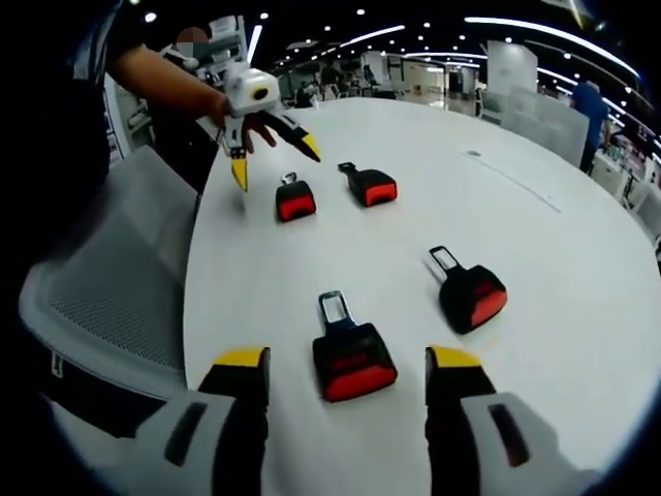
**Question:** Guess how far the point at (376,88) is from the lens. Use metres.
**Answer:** Approximately 4.324 metres.

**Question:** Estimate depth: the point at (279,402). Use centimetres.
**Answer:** Estimated at 12.8 centimetres.

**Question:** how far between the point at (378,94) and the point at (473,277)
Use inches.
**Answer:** roughly 228.0 inches

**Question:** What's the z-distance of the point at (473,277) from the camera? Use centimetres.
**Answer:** Close to 14.9 centimetres.

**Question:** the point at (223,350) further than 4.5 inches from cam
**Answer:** yes

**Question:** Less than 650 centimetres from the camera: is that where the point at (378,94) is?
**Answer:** yes

